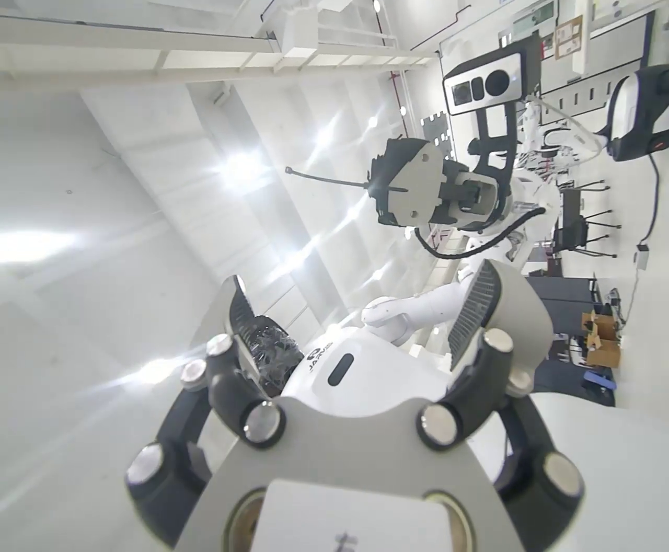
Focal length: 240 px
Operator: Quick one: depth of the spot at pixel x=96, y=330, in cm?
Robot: 224.9 cm
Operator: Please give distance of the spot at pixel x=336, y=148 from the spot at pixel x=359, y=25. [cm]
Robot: 276.2 cm
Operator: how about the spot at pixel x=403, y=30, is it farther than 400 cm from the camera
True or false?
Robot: true
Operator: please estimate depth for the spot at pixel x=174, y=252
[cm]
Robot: 284.6 cm
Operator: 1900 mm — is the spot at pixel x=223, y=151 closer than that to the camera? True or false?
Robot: false
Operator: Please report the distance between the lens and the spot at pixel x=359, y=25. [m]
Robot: 5.116 m
